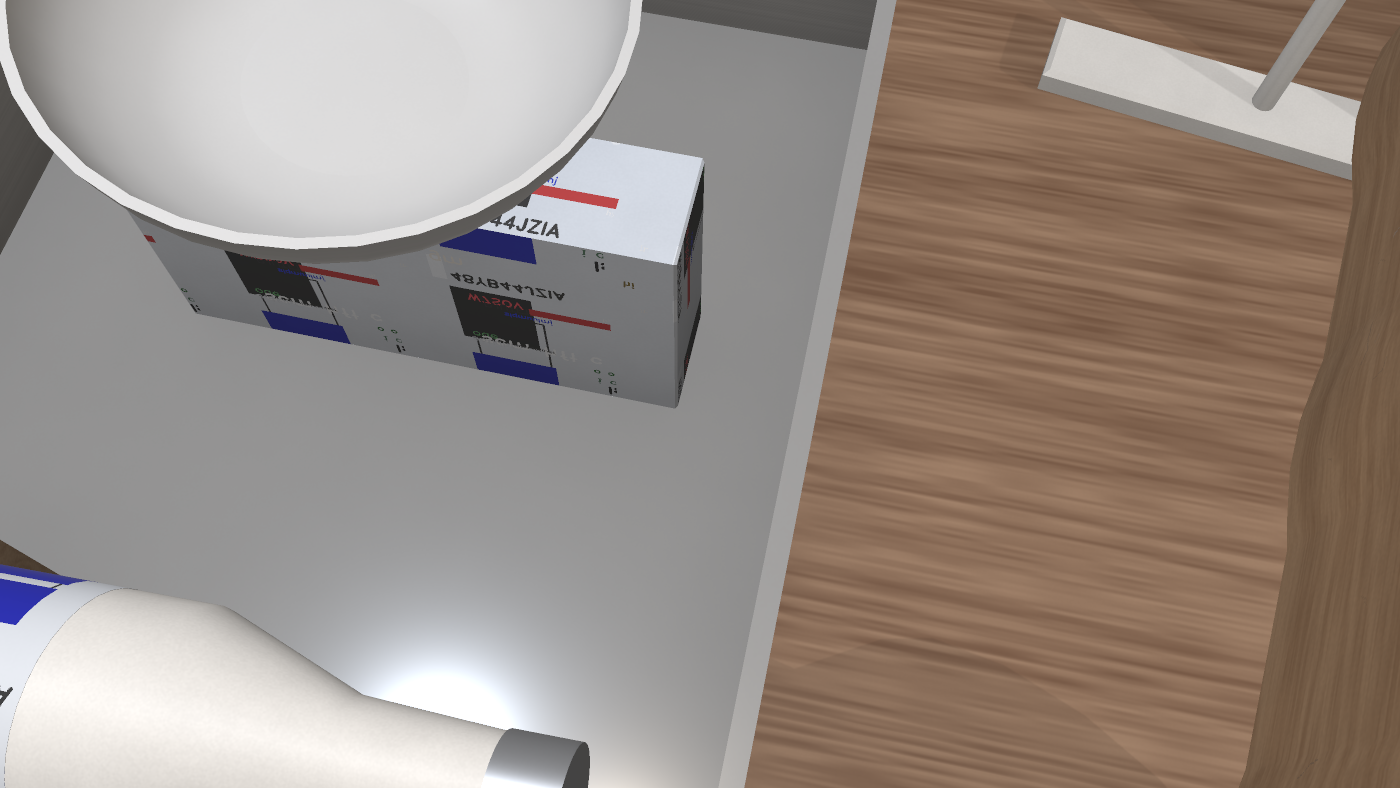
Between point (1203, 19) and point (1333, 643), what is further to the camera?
point (1203, 19)

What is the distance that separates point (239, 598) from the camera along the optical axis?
38.8cm

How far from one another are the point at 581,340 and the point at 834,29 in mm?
175

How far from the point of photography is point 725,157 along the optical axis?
1.502 feet

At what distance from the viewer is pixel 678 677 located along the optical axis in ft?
1.238

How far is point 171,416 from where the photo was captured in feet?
1.358

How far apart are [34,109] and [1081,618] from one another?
1.071 ft

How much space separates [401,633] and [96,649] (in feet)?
0.408

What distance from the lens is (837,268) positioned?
24.5 cm

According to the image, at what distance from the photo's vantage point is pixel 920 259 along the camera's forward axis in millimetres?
443

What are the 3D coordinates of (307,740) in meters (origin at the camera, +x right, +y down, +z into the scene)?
(-0.085, 0.075, 0.265)

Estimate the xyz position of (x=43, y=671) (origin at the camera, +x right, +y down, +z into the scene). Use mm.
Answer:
(-141, 60, 263)

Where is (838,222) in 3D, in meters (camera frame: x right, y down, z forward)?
(0.028, -0.035, 0.250)

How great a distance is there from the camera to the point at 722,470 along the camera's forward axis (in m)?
0.406

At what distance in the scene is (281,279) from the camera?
1.287ft

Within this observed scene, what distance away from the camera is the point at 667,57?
477 millimetres

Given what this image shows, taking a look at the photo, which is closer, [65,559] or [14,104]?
[65,559]

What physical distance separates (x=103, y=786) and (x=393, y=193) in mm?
167

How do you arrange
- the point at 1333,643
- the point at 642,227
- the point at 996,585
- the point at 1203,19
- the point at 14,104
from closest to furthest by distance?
the point at 1333,643
the point at 642,227
the point at 996,585
the point at 14,104
the point at 1203,19

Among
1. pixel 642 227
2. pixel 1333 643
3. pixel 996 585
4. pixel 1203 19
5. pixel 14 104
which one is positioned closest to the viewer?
pixel 1333 643

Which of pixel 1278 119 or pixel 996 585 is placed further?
pixel 1278 119

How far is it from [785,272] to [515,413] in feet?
0.354

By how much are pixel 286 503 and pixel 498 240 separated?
0.410 ft
